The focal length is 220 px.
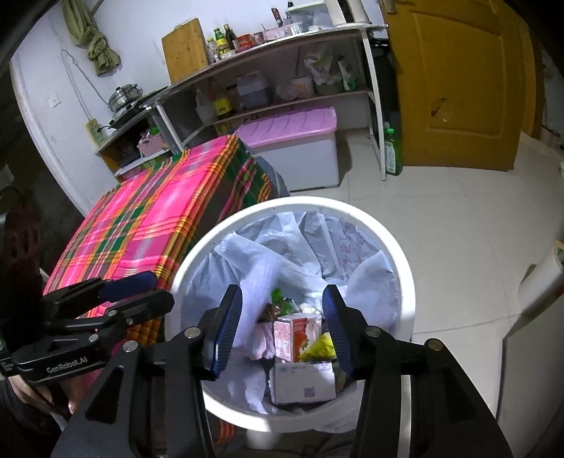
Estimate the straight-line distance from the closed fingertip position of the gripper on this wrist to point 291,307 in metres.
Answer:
0.196

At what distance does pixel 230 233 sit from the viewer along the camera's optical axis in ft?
0.870

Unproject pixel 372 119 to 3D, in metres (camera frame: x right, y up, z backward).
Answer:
(0.534, 0.682, -1.048)

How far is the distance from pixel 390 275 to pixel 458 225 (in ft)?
2.589

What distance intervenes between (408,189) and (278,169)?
0.615 meters

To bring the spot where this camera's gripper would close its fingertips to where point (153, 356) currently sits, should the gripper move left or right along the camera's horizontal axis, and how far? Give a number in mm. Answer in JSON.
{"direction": "left", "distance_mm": 51}

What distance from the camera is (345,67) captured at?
2.589ft

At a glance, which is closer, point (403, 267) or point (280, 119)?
point (403, 267)

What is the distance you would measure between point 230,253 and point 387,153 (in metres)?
0.921

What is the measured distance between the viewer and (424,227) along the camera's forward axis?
715mm

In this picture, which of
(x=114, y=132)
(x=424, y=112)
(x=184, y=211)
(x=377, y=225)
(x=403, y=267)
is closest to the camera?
(x=403, y=267)

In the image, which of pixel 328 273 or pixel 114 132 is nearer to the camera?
pixel 328 273

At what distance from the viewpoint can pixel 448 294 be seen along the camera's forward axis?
0.528 metres

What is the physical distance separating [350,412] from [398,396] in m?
0.096

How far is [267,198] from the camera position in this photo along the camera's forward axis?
1.676ft

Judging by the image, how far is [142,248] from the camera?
0.251m

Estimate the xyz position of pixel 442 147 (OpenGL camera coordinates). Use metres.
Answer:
(0.819, 0.450, -0.798)

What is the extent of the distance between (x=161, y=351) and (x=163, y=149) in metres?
1.242

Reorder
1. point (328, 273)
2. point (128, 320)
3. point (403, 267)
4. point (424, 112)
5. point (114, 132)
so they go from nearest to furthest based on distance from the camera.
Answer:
1. point (128, 320)
2. point (403, 267)
3. point (328, 273)
4. point (424, 112)
5. point (114, 132)

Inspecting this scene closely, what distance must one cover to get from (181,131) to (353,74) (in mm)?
975

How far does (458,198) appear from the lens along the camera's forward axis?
736mm

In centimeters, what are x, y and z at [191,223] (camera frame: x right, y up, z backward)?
(-11.8, 1.7, -27.1)

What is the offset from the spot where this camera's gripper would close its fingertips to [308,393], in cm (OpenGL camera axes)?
(2.2, -9.1, -1.3)

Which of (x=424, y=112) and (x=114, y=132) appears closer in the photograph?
(x=424, y=112)

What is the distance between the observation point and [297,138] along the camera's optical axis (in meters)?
0.821

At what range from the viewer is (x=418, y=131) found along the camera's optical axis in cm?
79.0

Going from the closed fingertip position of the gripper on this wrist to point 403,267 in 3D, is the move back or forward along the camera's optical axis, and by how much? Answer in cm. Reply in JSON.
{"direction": "forward", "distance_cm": 3.3}
